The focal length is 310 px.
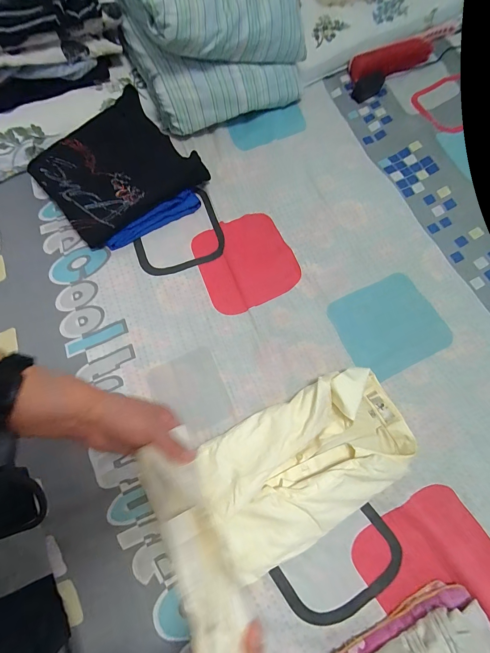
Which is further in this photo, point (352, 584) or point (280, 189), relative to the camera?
point (280, 189)

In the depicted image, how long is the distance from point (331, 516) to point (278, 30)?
3.057 ft

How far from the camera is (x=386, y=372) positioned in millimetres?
567

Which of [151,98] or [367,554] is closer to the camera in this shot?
[367,554]

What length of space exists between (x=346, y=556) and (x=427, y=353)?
0.36 meters

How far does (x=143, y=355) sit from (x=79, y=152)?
44.6cm

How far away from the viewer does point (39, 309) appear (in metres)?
0.61

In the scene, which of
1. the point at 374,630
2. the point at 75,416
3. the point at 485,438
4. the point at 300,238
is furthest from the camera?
the point at 300,238

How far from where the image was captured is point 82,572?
455mm

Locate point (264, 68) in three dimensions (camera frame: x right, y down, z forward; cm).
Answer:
(4.5, -57.9, 70.2)

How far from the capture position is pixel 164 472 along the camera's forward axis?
1.003 feet

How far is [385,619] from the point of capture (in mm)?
428

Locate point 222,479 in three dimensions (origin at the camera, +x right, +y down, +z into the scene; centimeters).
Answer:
(-3.3, 22.2, 45.3)

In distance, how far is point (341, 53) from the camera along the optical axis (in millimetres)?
813

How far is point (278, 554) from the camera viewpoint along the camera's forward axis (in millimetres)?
434

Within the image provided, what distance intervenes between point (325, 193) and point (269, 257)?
0.687ft

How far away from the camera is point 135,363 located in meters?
0.54

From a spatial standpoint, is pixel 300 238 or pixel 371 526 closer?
pixel 371 526

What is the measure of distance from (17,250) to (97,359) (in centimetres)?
30.4

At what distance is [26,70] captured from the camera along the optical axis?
614 mm

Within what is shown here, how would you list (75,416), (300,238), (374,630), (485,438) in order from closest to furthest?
(75,416), (374,630), (485,438), (300,238)

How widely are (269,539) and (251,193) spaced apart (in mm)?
648

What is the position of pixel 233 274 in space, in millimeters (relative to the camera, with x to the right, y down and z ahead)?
(-23, -103, 624)
